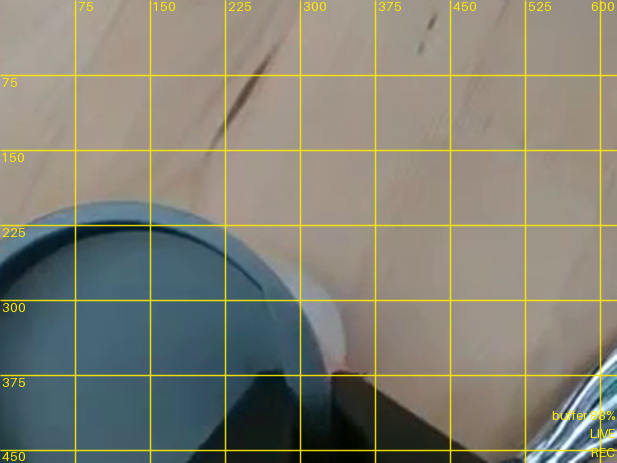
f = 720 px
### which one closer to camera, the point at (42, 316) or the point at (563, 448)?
point at (42, 316)

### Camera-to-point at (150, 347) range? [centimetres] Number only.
10.7

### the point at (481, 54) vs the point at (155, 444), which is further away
point at (481, 54)

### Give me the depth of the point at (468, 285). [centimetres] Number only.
19.0

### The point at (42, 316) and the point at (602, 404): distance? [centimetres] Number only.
13.5

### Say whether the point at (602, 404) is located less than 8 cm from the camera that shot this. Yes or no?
no

